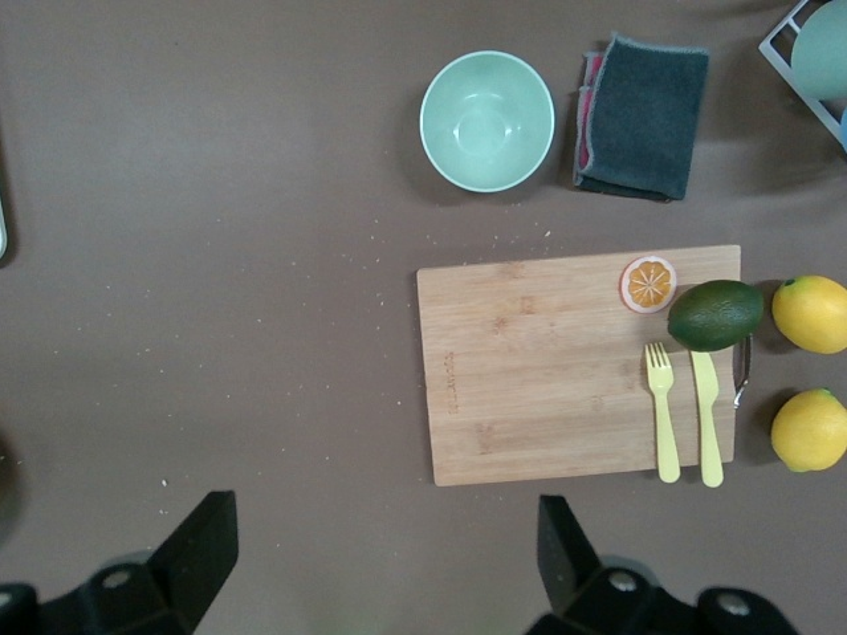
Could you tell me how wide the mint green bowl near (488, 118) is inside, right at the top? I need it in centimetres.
10.9 centimetres
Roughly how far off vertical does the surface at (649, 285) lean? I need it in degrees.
89 degrees
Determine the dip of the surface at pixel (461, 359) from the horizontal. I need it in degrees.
1 degree
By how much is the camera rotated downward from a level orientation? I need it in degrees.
80 degrees
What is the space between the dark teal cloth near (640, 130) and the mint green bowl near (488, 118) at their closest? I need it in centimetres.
3.2 centimetres
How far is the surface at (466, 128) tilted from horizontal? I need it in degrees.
8 degrees
